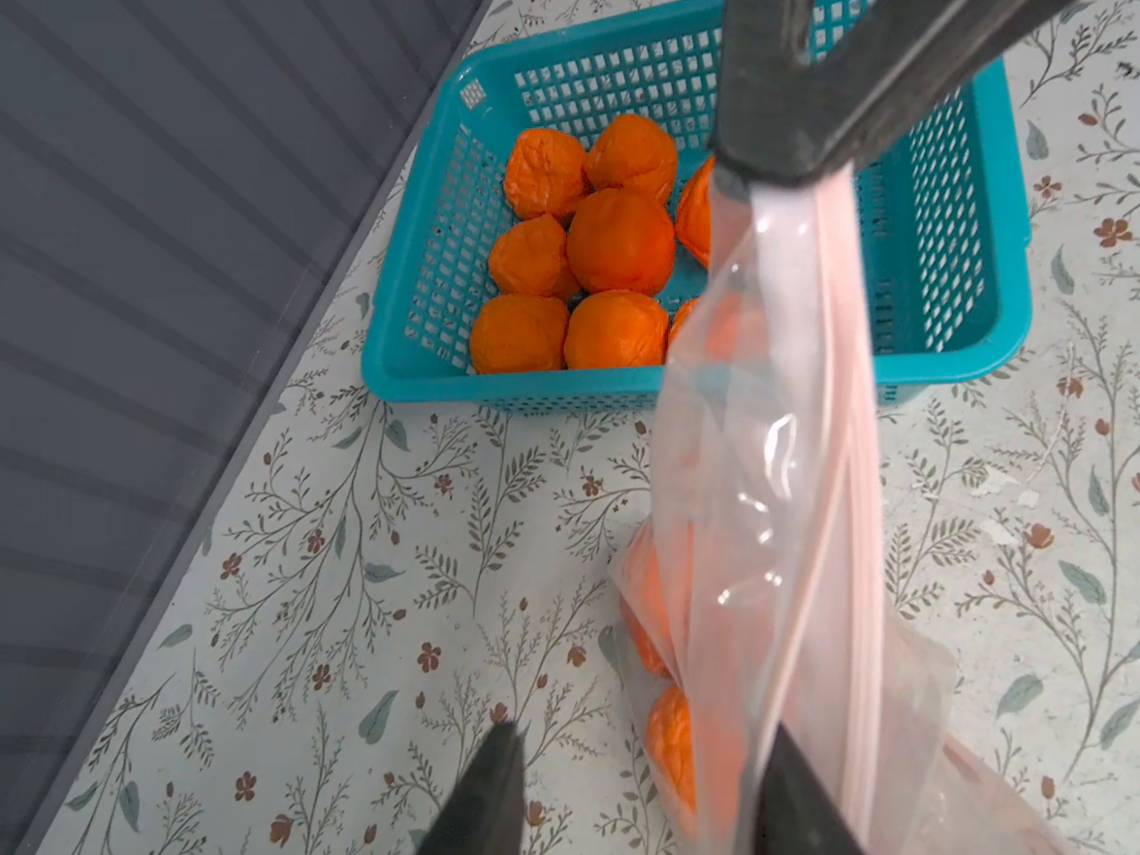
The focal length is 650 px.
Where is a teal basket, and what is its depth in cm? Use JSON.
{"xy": [943, 207], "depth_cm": 36.4}
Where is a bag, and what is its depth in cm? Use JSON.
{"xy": [795, 418], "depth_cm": 9.3}
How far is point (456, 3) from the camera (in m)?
0.70
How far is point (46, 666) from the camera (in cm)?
47.2
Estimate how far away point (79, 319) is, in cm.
45.1
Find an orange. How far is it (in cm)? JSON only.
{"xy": [620, 244], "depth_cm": 41.2}
